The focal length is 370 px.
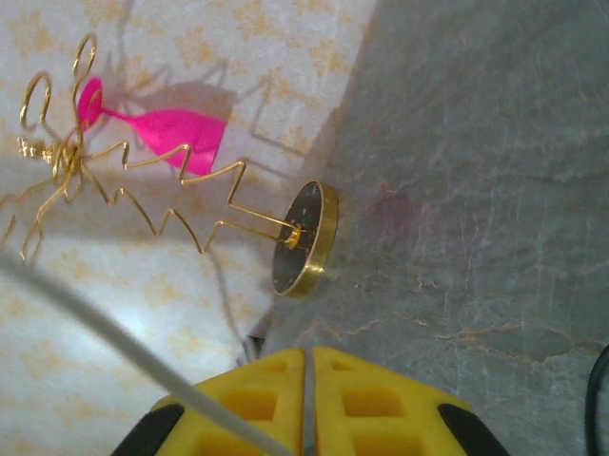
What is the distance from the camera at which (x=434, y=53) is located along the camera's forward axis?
1.123 feet

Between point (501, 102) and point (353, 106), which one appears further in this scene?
point (353, 106)

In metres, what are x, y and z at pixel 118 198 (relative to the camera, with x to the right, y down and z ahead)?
(-0.271, -0.038, 0.528)

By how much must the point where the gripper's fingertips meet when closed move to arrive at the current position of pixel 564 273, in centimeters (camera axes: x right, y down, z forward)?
(12.0, -1.3, 8.0)

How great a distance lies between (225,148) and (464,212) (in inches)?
15.87

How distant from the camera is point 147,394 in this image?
1.929ft

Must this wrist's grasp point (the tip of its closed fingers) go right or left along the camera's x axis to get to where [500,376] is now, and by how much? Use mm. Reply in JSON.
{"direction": "right", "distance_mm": 97}

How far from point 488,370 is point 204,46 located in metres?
0.530

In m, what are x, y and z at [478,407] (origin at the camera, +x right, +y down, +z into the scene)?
(0.089, 0.095, 0.193)

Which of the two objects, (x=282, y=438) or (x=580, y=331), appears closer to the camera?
(x=282, y=438)

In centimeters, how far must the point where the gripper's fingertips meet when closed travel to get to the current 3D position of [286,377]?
2.1

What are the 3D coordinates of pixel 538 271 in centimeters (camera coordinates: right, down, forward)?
(11.5, 2.3, 18.5)

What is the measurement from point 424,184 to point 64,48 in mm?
490

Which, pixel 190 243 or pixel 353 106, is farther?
pixel 190 243

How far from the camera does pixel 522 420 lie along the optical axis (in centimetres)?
17.0

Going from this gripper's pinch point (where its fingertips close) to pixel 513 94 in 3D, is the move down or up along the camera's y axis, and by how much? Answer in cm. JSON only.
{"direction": "up", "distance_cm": 11.9}

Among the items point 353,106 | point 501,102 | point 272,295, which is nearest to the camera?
point 501,102

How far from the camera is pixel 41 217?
0.501 meters

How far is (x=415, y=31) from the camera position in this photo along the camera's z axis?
0.391m

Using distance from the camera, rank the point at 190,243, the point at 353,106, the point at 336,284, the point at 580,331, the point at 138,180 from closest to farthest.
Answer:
the point at 580,331 → the point at 336,284 → the point at 353,106 → the point at 138,180 → the point at 190,243

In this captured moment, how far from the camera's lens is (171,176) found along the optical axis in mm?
544

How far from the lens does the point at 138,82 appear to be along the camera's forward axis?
51.0cm

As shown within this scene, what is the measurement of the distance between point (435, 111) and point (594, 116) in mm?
141

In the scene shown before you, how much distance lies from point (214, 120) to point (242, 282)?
0.258m

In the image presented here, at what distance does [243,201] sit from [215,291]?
149 mm

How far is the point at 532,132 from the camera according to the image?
0.214 meters

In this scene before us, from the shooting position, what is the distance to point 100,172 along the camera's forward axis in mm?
516
